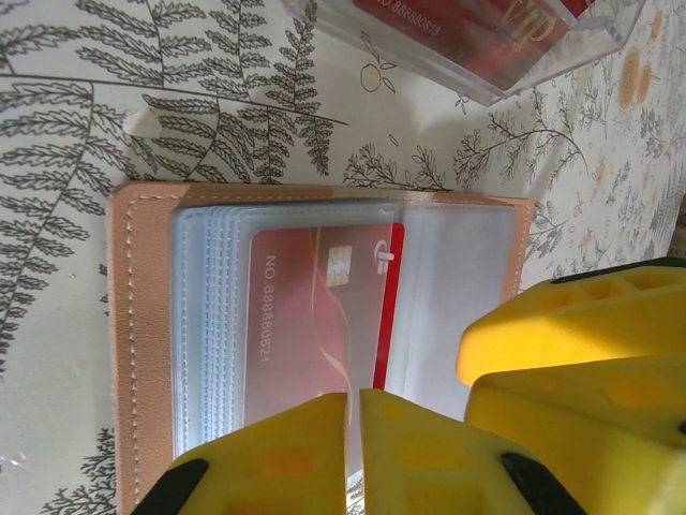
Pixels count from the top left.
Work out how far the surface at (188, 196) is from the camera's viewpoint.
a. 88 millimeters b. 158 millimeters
a
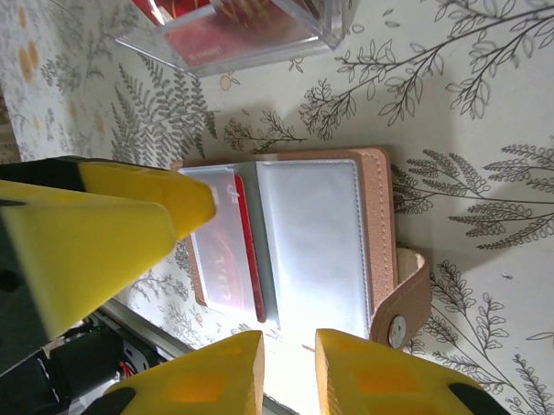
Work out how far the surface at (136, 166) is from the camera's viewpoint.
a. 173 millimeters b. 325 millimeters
a
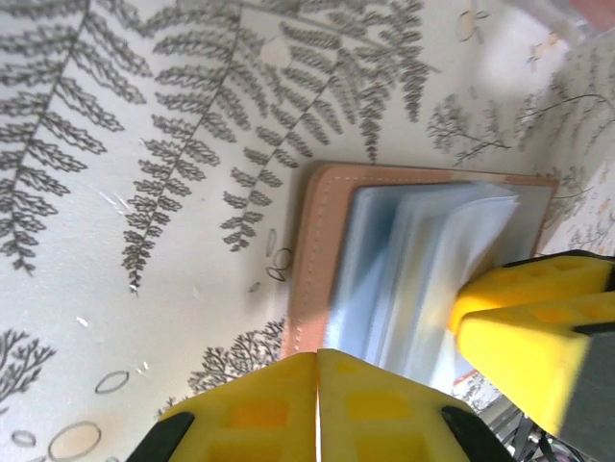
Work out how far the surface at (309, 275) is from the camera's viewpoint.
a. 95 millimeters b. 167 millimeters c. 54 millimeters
a
